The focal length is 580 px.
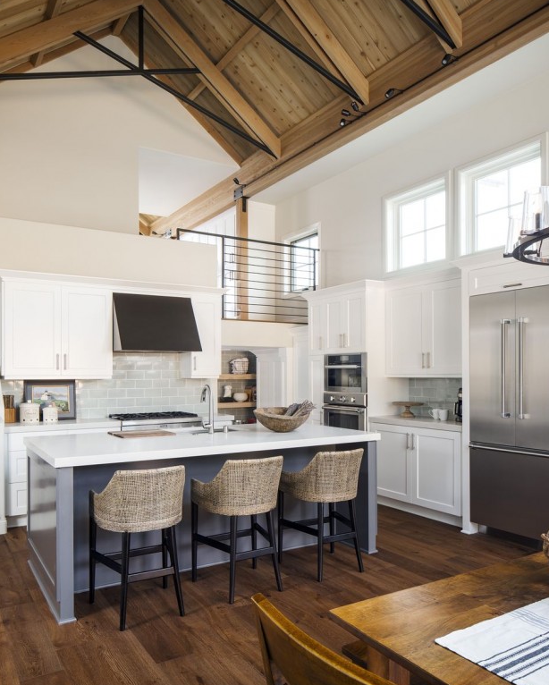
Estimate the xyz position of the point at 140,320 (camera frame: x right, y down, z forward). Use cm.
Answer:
(-144, -24, 620)

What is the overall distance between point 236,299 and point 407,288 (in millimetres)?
4054

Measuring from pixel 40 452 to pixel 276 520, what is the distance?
1.85 m

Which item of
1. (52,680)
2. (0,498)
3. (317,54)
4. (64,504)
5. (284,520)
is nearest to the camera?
(52,680)

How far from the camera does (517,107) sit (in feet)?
18.3

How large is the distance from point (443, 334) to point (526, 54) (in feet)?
8.38

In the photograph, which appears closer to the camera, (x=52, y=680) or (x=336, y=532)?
(x=52, y=680)

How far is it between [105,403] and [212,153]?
4237mm

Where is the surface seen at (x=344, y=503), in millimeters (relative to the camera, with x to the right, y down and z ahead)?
(571, 1314, 4676)

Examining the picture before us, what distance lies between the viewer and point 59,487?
3.26 meters

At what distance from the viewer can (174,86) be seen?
857cm

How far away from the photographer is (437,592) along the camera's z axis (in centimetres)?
187

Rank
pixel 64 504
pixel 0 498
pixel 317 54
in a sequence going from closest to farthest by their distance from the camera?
pixel 64 504
pixel 0 498
pixel 317 54

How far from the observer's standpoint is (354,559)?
4329 millimetres

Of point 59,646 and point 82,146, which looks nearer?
point 59,646

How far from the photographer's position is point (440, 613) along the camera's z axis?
1699 millimetres

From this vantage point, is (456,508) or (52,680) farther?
(456,508)

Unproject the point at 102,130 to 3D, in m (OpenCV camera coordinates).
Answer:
(-2.26, -2.79, 7.57)

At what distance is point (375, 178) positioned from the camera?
23.8 ft

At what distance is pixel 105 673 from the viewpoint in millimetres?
2720

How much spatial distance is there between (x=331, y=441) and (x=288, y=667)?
305 centimetres

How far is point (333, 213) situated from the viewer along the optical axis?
800 centimetres

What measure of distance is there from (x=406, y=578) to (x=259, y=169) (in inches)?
247
